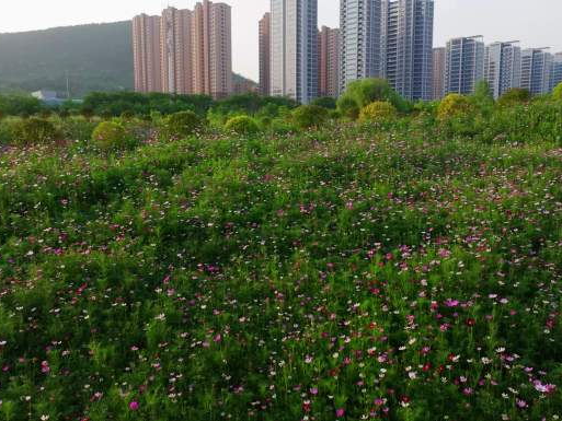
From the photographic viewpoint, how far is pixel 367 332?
12.9 feet

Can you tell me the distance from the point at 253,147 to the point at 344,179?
3.71 meters

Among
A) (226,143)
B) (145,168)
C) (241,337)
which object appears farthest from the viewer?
(226,143)

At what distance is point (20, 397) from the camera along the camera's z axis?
3275 mm

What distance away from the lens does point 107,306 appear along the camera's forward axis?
456 centimetres

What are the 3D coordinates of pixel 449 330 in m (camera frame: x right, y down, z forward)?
(1.38, 0.99, 3.89)

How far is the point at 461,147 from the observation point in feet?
35.0

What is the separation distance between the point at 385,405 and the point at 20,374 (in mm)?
2709

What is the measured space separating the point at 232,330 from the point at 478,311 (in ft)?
6.96

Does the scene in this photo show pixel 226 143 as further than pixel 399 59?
No

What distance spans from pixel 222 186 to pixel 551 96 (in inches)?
686

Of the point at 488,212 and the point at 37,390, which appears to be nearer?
the point at 37,390

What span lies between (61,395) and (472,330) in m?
3.15

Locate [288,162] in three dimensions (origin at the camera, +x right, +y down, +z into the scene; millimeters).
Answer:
(147, -937, 9177)

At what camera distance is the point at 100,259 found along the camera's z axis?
5137 millimetres

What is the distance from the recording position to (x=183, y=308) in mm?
4560

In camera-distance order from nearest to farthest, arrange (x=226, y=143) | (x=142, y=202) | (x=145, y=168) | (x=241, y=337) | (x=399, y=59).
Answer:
(x=241, y=337), (x=142, y=202), (x=145, y=168), (x=226, y=143), (x=399, y=59)

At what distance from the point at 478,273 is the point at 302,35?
75189 mm

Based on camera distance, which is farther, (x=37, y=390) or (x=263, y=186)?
(x=263, y=186)

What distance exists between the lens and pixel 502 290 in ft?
14.5

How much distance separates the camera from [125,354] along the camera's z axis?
3908 millimetres

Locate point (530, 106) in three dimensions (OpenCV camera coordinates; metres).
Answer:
(7.51, -3.13, 14.34)

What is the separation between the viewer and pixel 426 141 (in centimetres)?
1152
